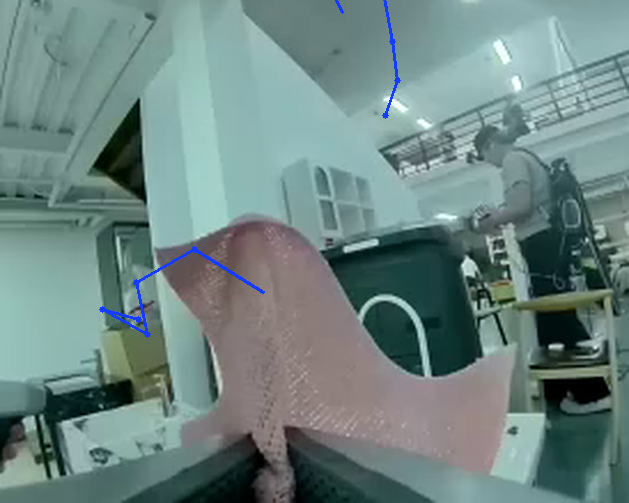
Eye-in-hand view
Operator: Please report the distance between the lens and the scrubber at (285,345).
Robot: 0.4 ft.
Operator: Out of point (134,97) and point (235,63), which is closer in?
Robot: Point (235,63).
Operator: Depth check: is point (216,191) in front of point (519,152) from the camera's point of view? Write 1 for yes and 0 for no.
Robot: 1
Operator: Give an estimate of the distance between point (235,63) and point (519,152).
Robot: 4.9 ft.
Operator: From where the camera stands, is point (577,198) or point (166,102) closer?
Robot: Point (577,198).
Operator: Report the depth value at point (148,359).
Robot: 6.1 ft.
